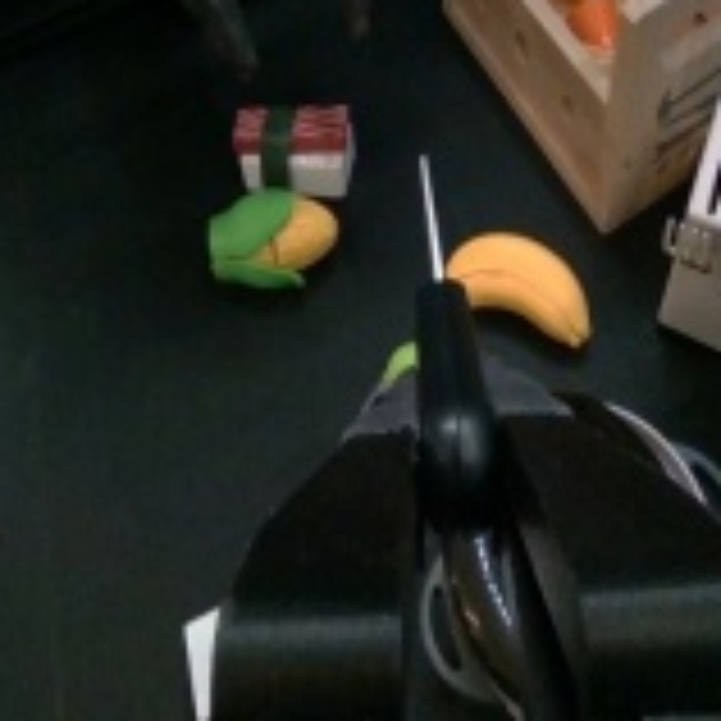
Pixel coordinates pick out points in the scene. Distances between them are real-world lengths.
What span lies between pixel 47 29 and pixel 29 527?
34.9 centimetres

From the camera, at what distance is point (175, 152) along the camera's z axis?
1.802 feet

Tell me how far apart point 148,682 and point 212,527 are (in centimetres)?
6.7

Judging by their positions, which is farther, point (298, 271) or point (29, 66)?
point (29, 66)

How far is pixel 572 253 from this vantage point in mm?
451

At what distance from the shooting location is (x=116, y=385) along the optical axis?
46.6 cm

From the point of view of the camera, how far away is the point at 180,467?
1.423ft

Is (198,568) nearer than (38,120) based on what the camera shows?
Yes

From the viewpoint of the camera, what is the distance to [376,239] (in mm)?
483

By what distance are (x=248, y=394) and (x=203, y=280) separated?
0.08 meters

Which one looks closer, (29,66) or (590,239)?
(590,239)

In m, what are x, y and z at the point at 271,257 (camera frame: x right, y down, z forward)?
(-0.056, -0.049, 0.458)

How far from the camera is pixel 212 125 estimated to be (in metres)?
0.56

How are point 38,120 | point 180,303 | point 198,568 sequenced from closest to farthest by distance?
1. point 198,568
2. point 180,303
3. point 38,120

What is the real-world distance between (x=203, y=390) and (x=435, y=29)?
0.28 m

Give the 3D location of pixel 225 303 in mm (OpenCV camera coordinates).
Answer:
(-88, -29, 480)

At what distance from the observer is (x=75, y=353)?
48.2 centimetres

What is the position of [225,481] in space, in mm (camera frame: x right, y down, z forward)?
(-77, 52, 425)

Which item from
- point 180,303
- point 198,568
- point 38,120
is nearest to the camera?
point 198,568

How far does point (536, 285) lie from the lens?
1.355ft

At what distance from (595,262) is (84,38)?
17.95 inches

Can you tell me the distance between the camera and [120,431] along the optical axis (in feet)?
1.48

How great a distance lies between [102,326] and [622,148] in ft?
1.12
